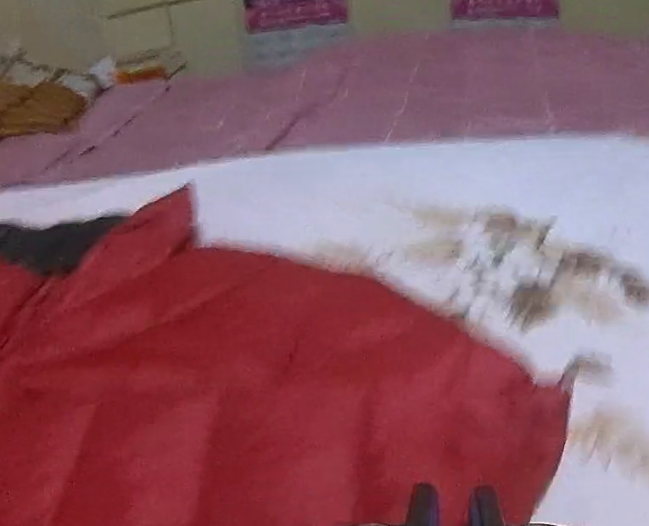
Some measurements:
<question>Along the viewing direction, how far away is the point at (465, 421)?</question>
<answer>21.8 cm</answer>
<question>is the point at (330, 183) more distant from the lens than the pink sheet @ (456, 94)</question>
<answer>No</answer>
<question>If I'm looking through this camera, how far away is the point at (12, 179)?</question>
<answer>139.0 cm</answer>
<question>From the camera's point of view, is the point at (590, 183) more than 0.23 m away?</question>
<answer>Yes</answer>
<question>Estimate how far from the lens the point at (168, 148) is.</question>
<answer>142.9 cm</answer>
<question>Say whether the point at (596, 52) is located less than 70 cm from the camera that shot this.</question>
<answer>No</answer>
